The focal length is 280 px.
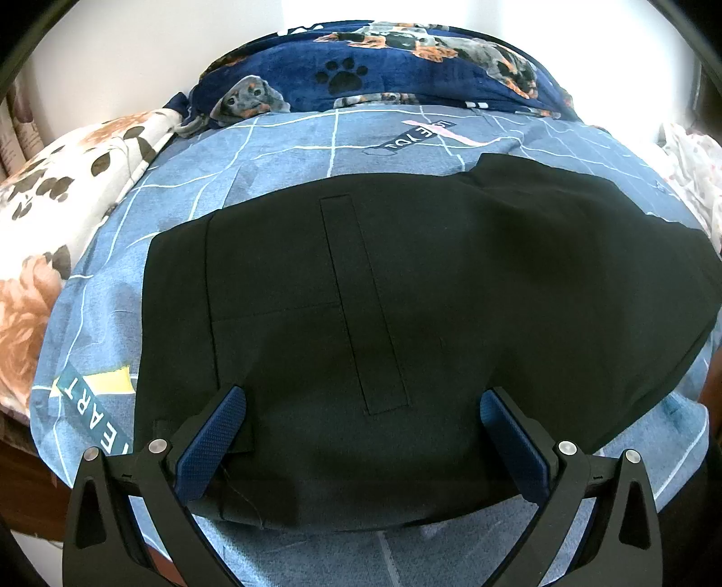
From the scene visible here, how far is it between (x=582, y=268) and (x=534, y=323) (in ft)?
0.213

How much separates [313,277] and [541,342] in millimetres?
117

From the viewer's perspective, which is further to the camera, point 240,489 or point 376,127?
point 376,127

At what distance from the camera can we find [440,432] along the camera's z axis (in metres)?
0.100

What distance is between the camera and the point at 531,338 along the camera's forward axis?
0.119 m

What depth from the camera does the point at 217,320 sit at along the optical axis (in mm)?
119

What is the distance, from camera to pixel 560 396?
0.104 metres

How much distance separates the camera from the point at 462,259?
0.136 m

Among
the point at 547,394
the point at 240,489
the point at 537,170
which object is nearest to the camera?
the point at 240,489

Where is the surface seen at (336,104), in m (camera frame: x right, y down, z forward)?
(-0.040, -0.307, 0.343)

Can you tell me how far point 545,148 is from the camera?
28.6 cm

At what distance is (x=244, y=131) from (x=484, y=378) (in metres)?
0.415

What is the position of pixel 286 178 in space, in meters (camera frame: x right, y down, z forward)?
(-0.070, -0.118, 0.232)

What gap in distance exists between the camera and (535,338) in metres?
0.118

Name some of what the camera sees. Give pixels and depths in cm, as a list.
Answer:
- blue grid-patterned bedsheet (289,149): 26.0 cm
- black pants (406,316): 12.1 cm

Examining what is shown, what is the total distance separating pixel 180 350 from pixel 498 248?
17.6 centimetres

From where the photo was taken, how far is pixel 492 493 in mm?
85

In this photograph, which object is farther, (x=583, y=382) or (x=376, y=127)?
(x=376, y=127)
